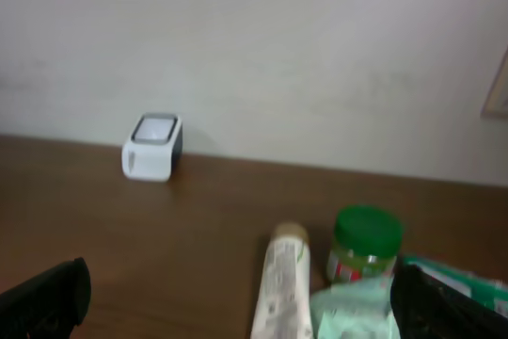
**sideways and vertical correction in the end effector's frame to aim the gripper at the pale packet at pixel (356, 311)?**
Move 3.9 inches to the right and 5.3 inches down.

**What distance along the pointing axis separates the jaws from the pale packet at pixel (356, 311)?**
About 4.1 inches, forward only.

